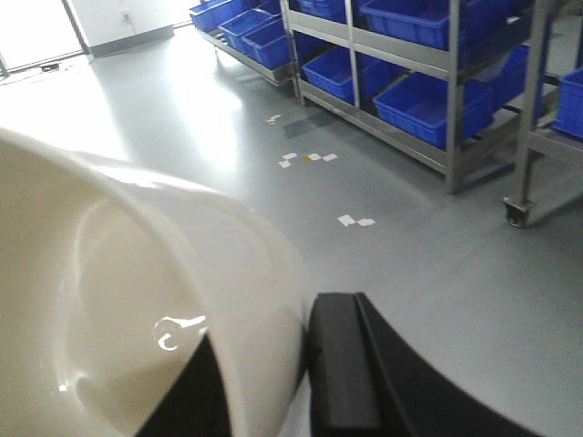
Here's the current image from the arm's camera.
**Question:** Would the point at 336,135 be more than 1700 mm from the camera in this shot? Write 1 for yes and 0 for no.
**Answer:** 1

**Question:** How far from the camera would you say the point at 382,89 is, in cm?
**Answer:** 232.1 cm

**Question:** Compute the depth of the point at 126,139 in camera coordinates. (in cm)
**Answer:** 291.0 cm

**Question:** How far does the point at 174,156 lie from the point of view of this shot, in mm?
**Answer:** 2598 mm

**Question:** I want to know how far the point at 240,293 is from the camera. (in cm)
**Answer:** 9.1 cm

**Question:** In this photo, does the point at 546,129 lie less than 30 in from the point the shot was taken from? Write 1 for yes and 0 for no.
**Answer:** 0

